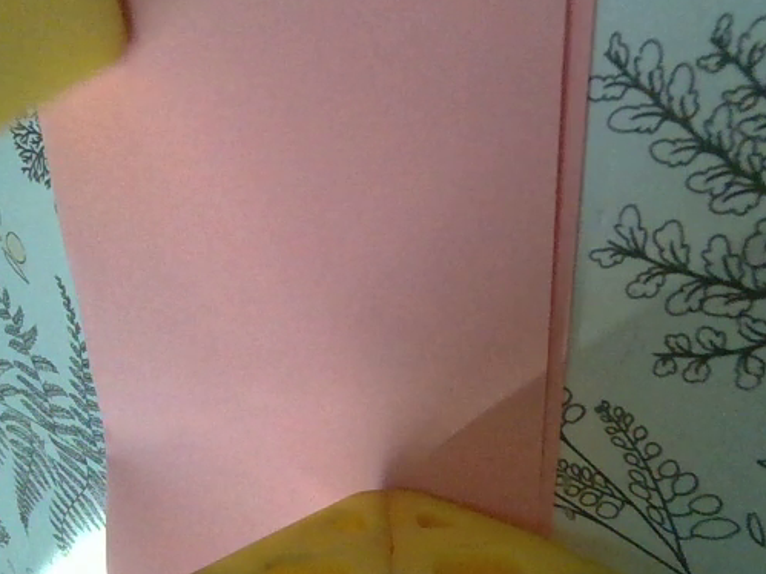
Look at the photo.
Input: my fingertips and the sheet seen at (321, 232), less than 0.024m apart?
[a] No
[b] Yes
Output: [a] No
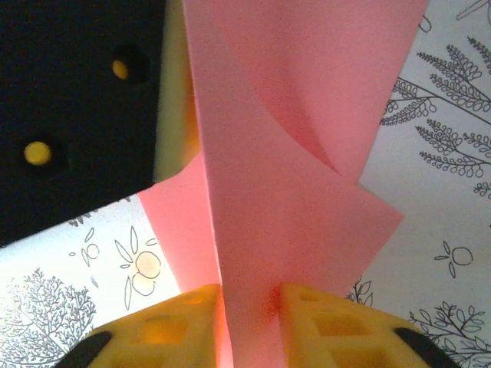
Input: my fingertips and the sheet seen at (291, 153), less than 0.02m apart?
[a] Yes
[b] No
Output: [b] No
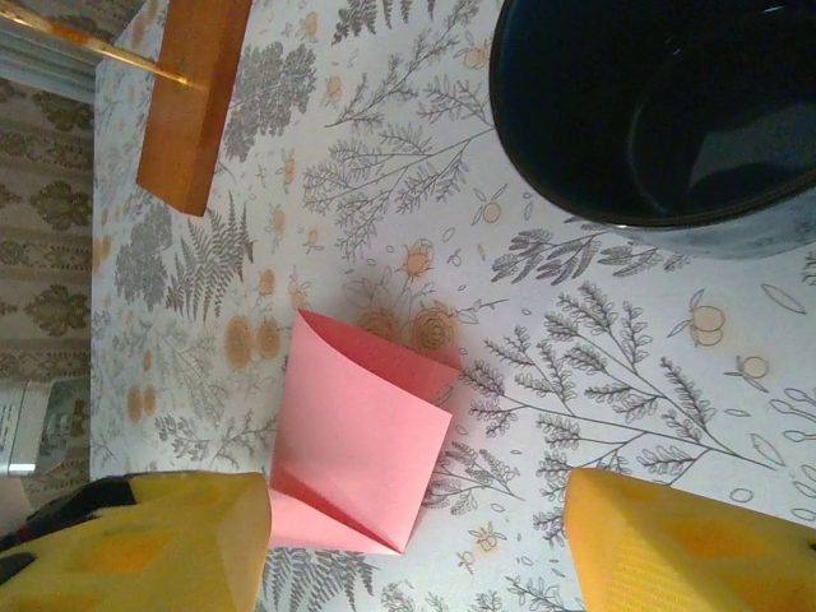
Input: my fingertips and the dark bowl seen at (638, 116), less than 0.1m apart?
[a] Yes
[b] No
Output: [b] No
